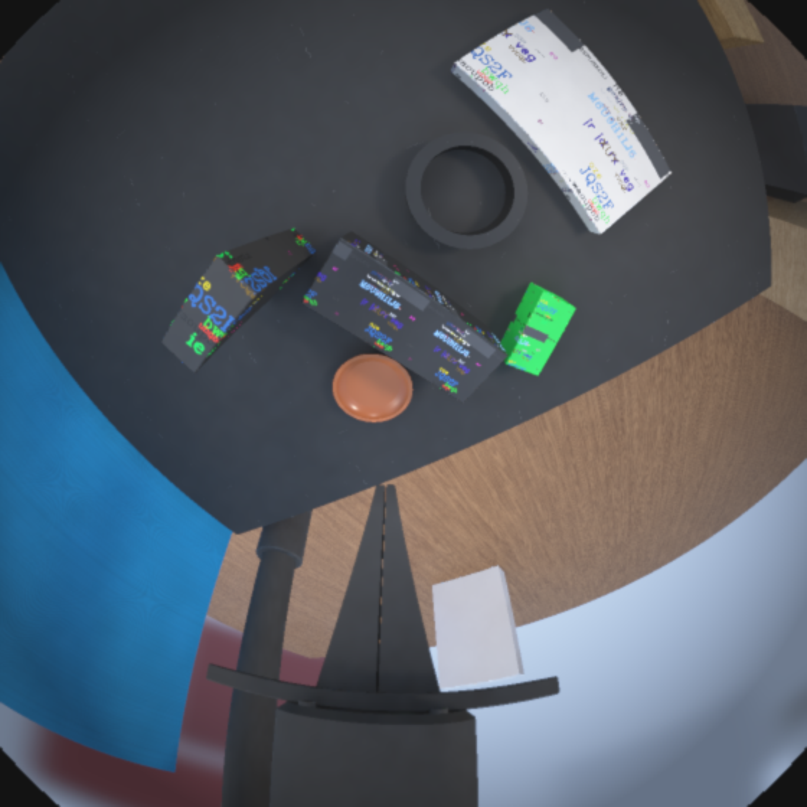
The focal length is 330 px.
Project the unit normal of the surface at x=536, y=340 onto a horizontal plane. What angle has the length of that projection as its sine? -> 0 degrees.
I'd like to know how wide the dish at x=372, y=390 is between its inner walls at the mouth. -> 74 millimeters.
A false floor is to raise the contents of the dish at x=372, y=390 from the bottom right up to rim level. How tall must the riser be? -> 10 millimeters.
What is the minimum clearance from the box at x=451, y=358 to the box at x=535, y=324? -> 16 millimeters.
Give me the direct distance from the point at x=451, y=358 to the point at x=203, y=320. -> 185 millimeters.
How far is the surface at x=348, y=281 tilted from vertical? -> 90 degrees.
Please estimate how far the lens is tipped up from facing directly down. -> 35 degrees.
